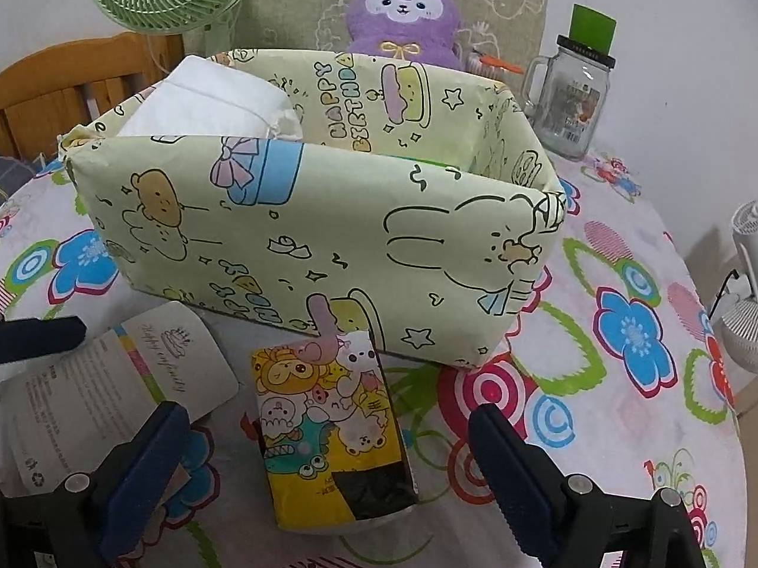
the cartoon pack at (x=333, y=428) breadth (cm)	5.0
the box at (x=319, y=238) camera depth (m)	0.120
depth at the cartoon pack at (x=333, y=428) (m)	0.124
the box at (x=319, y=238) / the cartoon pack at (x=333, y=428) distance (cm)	6.6
